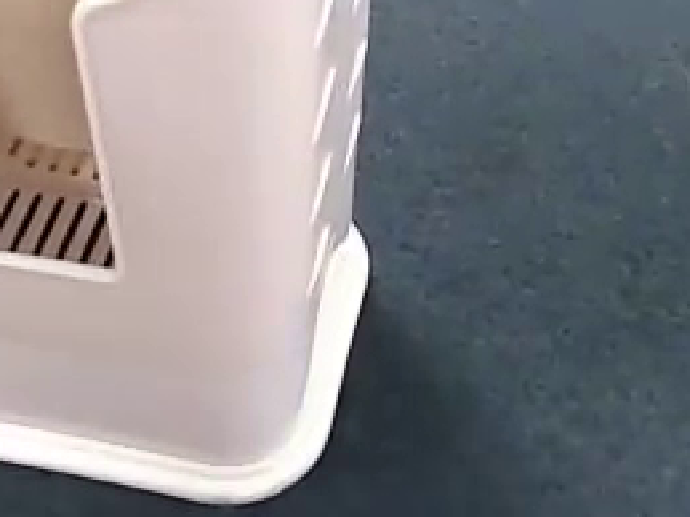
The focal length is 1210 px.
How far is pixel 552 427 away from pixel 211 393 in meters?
0.067

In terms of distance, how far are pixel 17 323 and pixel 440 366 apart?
0.274 feet

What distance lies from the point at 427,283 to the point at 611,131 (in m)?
0.061

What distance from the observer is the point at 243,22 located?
5.06 inches

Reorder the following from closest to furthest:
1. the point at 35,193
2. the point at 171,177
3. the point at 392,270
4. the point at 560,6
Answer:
the point at 171,177, the point at 35,193, the point at 392,270, the point at 560,6

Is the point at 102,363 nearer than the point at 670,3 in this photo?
Yes

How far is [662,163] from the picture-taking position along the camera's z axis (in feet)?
0.863

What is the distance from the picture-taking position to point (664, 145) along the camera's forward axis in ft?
0.875

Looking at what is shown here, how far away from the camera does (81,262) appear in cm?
17.0

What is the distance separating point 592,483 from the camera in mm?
211

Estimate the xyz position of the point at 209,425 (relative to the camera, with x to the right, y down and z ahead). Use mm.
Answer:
(-22, 27, 196)

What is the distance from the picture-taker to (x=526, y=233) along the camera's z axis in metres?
0.249

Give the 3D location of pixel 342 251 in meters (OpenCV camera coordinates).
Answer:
(-0.001, -0.001, 0.233)

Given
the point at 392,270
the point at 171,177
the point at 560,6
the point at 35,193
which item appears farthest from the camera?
the point at 560,6

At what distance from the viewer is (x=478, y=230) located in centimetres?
24.9

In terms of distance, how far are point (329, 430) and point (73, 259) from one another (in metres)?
0.066

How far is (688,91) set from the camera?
0.278 metres

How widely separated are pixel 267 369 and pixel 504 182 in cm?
9.0

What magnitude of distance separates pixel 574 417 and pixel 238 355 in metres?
0.072

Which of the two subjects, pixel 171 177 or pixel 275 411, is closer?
pixel 171 177

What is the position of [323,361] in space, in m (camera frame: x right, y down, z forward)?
(-0.004, 0.019, 0.220)

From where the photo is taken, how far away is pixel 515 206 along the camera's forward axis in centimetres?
25.4

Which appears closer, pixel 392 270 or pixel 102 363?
pixel 102 363
